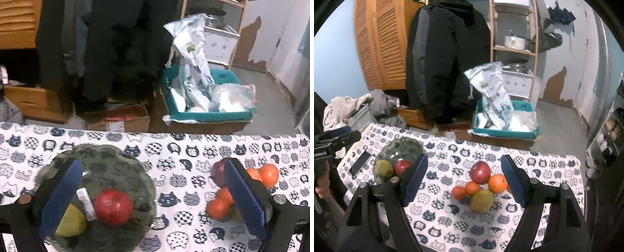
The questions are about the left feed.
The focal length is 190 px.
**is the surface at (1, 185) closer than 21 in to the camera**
Yes

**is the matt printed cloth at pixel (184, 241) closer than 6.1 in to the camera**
No

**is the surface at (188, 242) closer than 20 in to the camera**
Yes

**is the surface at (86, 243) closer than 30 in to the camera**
Yes

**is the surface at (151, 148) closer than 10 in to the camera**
No

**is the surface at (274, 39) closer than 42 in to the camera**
No

